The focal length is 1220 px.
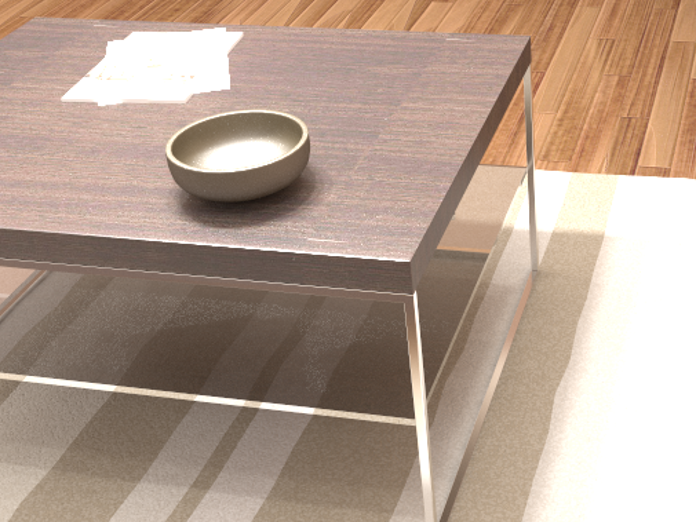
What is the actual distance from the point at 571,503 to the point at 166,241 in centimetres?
80

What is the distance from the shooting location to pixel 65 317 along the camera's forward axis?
2221 mm

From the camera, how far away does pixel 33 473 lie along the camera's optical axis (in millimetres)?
2286

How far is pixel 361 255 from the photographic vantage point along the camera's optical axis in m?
1.73

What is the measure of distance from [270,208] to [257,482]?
0.56 metres

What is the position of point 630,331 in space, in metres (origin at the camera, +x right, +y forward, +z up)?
(0.57, 2.43, -0.14)

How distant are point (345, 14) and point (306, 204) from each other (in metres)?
2.44

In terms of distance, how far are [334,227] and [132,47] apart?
90 cm

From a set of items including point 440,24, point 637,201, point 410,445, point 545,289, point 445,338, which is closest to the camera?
point 445,338

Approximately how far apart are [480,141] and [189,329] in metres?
0.59

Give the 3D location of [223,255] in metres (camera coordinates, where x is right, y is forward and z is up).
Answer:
(-0.18, 1.80, 0.01)

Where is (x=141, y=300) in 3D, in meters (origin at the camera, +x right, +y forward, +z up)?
(-0.36, 2.24, -0.07)

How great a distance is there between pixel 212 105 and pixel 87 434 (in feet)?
2.16

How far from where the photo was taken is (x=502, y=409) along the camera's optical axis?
7.46 ft

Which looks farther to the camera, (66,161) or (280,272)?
(66,161)

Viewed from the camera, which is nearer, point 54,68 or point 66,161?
point 66,161

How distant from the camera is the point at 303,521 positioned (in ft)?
6.88

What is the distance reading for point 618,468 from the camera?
2101mm

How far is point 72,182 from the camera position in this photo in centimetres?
202

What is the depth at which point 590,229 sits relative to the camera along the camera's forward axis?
2784 mm

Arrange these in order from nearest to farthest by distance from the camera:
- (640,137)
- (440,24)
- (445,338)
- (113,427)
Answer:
(445,338), (113,427), (640,137), (440,24)

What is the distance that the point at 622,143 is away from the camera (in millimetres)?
3156

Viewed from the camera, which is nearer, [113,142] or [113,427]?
[113,142]
